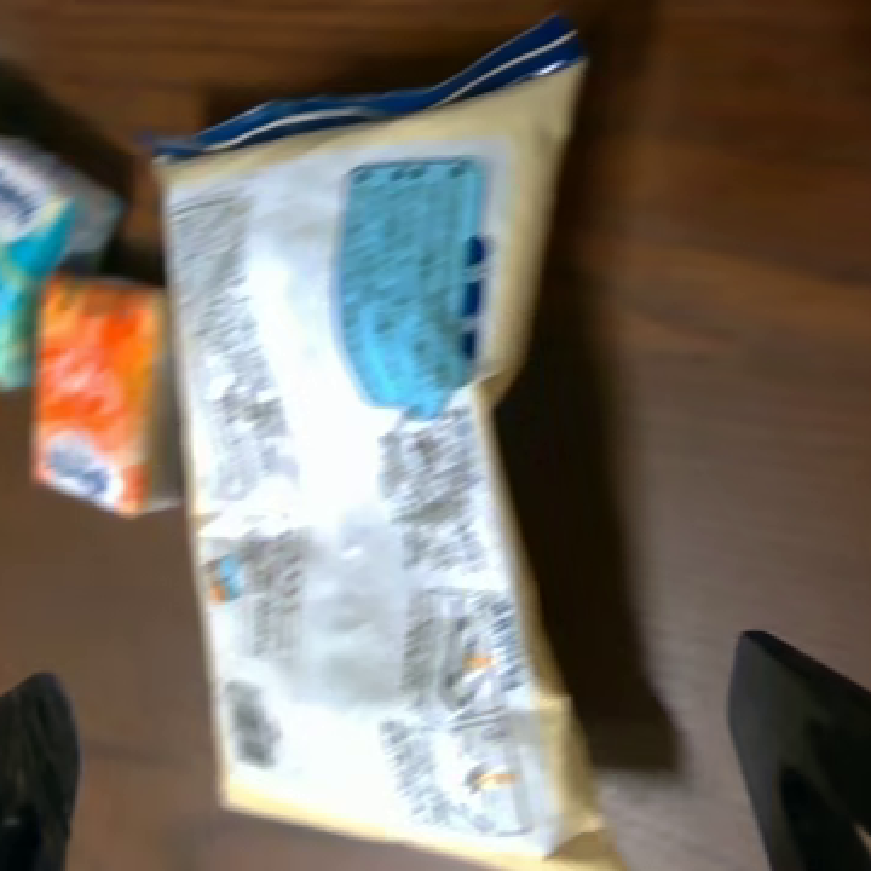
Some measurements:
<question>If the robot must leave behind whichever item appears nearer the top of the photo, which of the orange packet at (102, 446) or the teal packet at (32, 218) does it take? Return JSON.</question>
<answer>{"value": "the orange packet"}</answer>
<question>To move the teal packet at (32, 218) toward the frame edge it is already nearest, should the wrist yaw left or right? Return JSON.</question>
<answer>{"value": "right"}</answer>
